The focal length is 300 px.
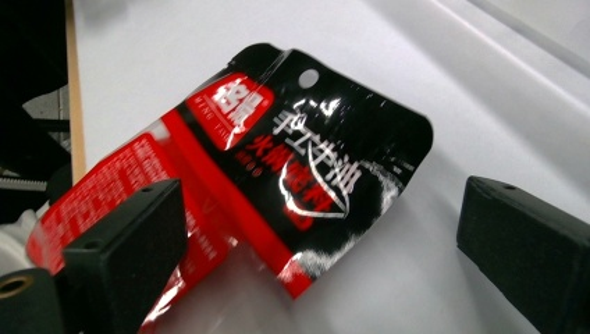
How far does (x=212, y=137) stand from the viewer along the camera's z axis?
0.428ft

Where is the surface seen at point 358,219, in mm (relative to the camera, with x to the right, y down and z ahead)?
(22, 18, 105)

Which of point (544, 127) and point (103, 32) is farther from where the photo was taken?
point (103, 32)

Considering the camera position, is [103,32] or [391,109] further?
[103,32]

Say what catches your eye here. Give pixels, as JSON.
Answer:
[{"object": "red-and-black packet", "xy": [278, 183]}]

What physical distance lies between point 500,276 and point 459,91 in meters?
0.08

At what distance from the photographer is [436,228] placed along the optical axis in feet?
0.34

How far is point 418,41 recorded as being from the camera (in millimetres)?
142

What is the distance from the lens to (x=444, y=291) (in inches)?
3.72

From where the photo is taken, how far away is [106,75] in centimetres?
20.2

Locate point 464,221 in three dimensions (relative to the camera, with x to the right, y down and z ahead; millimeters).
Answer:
(48, 16, 86)

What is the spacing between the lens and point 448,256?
99mm

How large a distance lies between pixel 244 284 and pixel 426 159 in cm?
8.4

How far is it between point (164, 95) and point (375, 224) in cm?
13.9

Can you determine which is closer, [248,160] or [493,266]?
[493,266]

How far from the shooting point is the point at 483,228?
7.7 cm

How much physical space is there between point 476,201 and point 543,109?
0.06m

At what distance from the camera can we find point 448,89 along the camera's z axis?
0.13 meters
